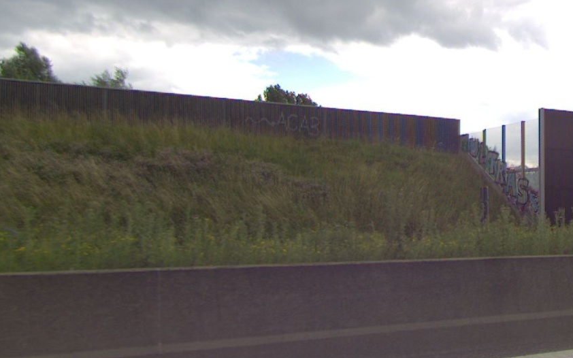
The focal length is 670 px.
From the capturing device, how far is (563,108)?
3316cm

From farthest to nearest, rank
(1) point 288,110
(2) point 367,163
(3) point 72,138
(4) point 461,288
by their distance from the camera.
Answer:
(1) point 288,110 → (2) point 367,163 → (3) point 72,138 → (4) point 461,288

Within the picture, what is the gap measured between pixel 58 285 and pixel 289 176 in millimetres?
28951

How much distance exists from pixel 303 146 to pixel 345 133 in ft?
12.3

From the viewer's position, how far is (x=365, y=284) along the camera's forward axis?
649 cm

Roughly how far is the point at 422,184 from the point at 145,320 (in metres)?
32.1

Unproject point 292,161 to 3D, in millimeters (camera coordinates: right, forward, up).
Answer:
(405, 36144, 882)

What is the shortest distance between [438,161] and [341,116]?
21.3 feet

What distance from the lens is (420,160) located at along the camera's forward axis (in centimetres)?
3938

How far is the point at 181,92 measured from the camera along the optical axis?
3832cm

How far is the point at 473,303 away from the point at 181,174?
26672 millimetres

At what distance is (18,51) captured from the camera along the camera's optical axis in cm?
4621

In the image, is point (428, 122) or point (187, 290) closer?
point (187, 290)

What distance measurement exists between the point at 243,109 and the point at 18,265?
111ft

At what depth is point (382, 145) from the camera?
4007 cm

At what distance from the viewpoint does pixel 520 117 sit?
1463 inches

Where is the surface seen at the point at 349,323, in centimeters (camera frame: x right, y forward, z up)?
(60, 634, -132)

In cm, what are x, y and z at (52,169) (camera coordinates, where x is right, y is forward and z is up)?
(-962, 3112, 39)

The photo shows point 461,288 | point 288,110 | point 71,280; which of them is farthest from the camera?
point 288,110

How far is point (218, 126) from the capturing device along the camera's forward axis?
124 feet

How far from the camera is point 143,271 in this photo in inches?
232

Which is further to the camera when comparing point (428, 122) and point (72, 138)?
point (428, 122)

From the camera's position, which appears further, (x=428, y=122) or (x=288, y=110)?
(x=428, y=122)
